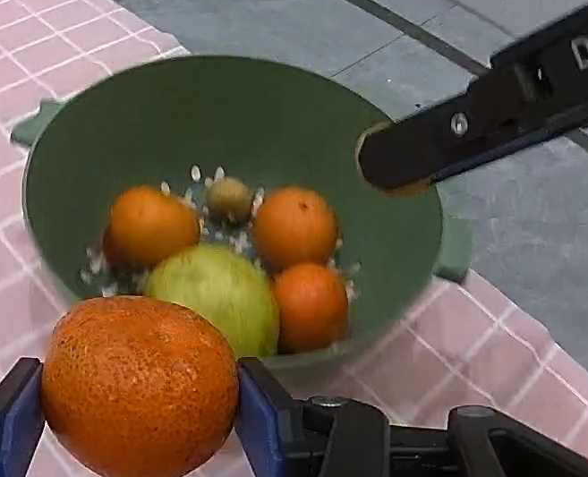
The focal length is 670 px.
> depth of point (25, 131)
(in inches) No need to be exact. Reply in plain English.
Seen from the camera, point (25, 131) lies at a depth of 12 in.
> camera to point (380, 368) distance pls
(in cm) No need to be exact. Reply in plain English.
The distance between the lens and point (380, 368) is 35 cm.
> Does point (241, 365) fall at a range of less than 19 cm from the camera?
yes
